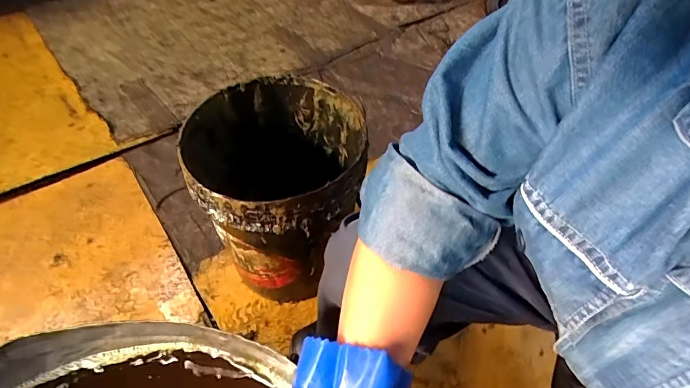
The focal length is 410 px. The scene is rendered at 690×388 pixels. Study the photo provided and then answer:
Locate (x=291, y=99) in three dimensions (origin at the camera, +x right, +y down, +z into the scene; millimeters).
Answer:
(-95, -166, 721)

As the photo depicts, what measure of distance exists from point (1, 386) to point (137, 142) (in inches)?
26.74

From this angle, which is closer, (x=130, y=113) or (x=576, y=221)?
(x=576, y=221)

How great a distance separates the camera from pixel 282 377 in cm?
43.9

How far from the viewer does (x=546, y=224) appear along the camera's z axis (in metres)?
0.26

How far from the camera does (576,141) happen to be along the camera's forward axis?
234mm

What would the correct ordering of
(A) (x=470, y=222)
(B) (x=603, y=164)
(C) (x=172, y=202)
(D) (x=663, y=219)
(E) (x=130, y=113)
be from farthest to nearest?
(E) (x=130, y=113) → (C) (x=172, y=202) → (A) (x=470, y=222) → (B) (x=603, y=164) → (D) (x=663, y=219)

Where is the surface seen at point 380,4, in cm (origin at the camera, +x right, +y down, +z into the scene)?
(11.1, -59.9, 129.3)

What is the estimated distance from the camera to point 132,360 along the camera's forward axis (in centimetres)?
45.5

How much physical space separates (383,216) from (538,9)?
170 millimetres

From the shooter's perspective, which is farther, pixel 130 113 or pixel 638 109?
pixel 130 113

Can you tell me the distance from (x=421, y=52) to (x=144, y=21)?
2.743 feet

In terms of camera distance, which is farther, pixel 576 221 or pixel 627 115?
pixel 576 221

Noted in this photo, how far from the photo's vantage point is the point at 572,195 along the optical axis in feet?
0.79

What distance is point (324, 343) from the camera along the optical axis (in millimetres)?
306

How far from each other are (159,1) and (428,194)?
1223mm

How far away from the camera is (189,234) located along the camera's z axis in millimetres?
882

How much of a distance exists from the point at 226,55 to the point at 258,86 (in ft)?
1.74

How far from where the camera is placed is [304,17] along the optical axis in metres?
1.25

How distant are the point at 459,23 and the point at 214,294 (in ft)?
4.06

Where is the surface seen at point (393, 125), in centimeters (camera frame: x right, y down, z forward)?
(13.1, -18.6, 111.6)

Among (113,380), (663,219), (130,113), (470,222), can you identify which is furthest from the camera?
(130,113)

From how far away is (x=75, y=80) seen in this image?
1.18 meters
